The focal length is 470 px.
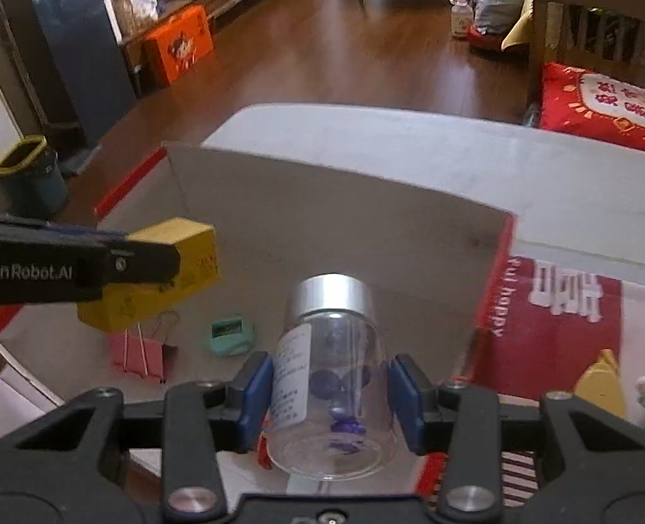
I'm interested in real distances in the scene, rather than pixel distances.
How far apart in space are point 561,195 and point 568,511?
1.402 feet

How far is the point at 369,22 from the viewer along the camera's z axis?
2.69 metres

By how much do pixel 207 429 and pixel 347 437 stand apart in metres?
0.05

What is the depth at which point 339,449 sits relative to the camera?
11.7 centimetres

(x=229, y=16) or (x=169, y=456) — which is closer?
(x=169, y=456)

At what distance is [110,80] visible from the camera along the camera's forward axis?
2.08 metres

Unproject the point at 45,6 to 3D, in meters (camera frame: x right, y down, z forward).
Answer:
(-1.208, -1.100, 1.562)

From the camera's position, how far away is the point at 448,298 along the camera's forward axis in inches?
13.20

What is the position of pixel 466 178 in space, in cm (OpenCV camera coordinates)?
(14.2, -8.3, 44.7)

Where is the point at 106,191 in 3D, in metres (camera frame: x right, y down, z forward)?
(-0.891, -0.289, 1.789)

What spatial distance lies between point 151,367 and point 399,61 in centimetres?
229.3

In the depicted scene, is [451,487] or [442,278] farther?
[442,278]

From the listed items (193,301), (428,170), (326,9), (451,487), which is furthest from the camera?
(326,9)

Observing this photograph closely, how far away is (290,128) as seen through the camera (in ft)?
1.79

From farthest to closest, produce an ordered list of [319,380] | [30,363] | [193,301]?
1. [193,301]
2. [30,363]
3. [319,380]

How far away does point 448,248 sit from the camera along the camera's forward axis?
0.996 feet

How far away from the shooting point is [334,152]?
503 millimetres

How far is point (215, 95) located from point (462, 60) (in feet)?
4.18

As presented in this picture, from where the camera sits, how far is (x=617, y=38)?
1264 mm

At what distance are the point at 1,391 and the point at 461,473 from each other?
1.355 ft

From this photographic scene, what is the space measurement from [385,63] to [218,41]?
118.5 cm

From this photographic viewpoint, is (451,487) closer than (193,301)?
Yes

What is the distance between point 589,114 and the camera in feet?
2.73
